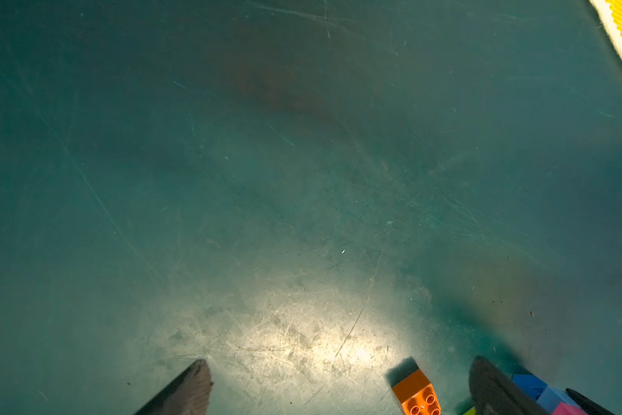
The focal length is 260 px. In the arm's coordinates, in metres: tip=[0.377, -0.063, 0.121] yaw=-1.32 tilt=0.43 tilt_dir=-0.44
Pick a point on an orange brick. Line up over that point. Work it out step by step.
Orange brick: pixel (414, 390)
Where the gripper would land: (299, 259)
Offset right in the image ≈ 0.095 m
Offset up in the image ≈ -0.116 m
Image right, in the arm's axes = (cos(yaw), sin(yaw)) = (cos(-1.32), sin(-1.32)) = (0.248, -0.969)
Image up, in the arm's axes = (-sin(yaw), cos(yaw)) = (0.969, 0.248)
Move = offset right × image right + offset up × image up = 0.095 × (0.248, -0.969) + (-0.116) × (0.969, 0.248) = (-0.089, -0.121) m
Goal = tip + move = (0.377, -0.063) + (-0.089, -0.121) = (0.288, -0.184) m
Distance to move = √((-0.089)² + (-0.121)²) = 0.150 m
Already lined up (within 0.02 m)? 0.150 ≥ 0.02, so no
